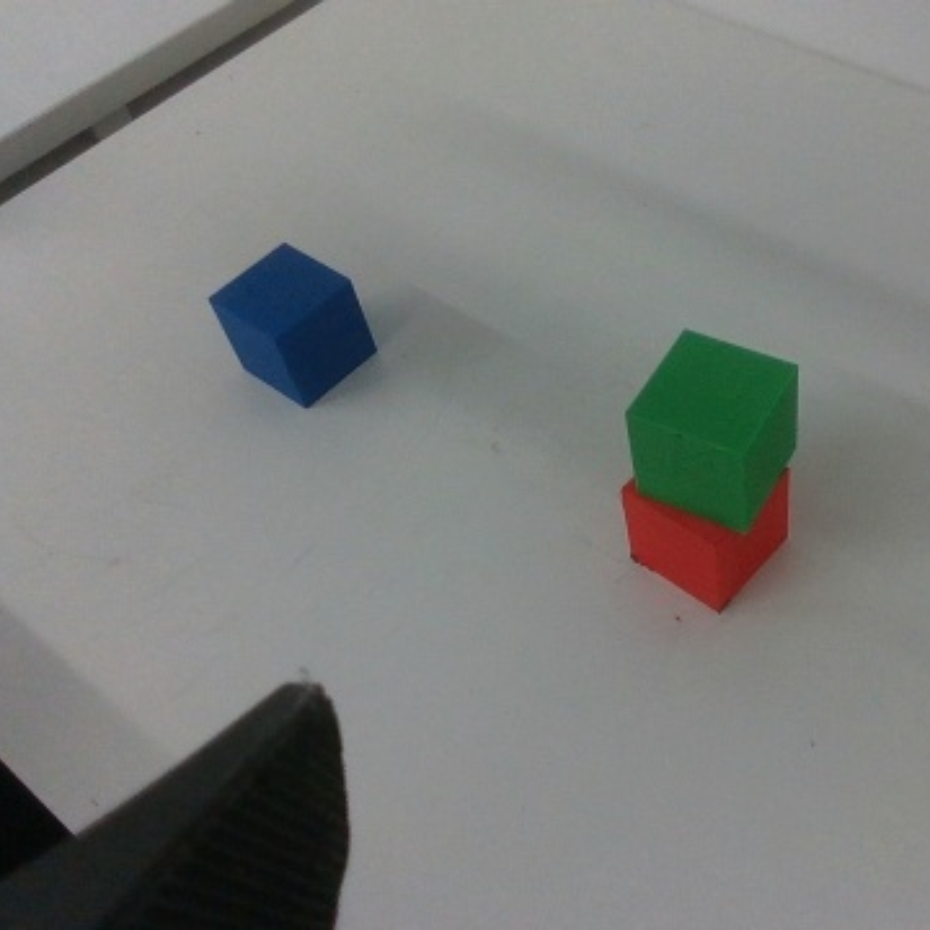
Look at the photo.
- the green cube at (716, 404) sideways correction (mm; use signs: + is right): 23
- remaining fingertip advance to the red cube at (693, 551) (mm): 331
